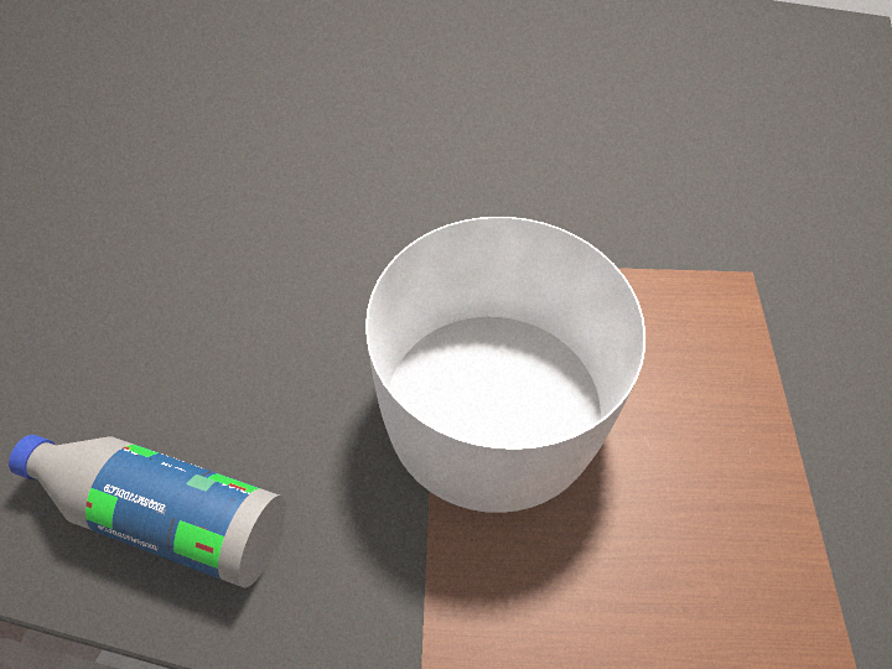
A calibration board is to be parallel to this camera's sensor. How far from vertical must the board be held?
57°
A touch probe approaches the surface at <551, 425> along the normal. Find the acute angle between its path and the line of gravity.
0°
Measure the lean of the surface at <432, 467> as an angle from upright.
2°
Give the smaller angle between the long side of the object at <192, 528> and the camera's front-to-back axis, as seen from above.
72°
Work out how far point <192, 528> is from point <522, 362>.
281mm
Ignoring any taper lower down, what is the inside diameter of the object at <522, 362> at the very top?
181mm
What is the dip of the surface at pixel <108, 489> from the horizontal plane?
18°
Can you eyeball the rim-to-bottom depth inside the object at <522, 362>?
120mm
